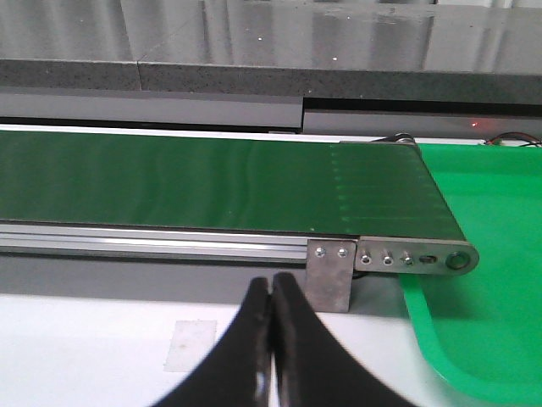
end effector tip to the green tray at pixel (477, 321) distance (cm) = 25.5
